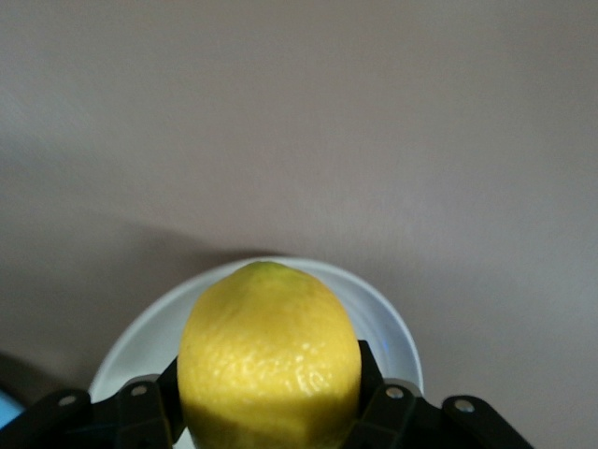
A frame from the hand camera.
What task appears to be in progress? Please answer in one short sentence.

The gripper appears to be picking up or placing a lemon over a white dish.

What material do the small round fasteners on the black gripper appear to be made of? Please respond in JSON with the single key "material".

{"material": "metal"}

Which is closer to where the photo was taken from, the plate near column 391, row 323 or the lemon near column 268, row 360?

the lemon

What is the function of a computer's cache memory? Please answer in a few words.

Storing frequently used data for fast access

Estimate the distance that separates the lemon near column 268, row 360 and the point at column 72, row 287. Round it.

14 centimetres

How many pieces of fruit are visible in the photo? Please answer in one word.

One

